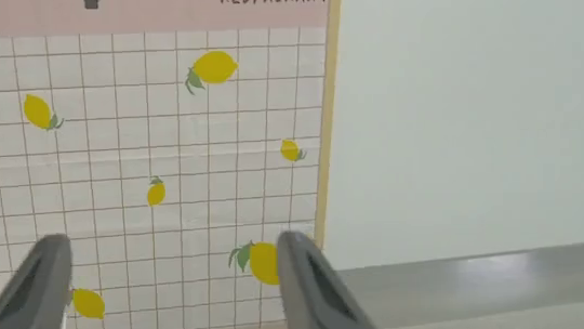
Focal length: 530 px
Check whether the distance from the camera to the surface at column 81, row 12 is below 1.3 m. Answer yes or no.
yes

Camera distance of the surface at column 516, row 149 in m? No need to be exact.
I'd say 1.34 m.

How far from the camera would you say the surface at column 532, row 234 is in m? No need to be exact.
1.44 m, roughly.

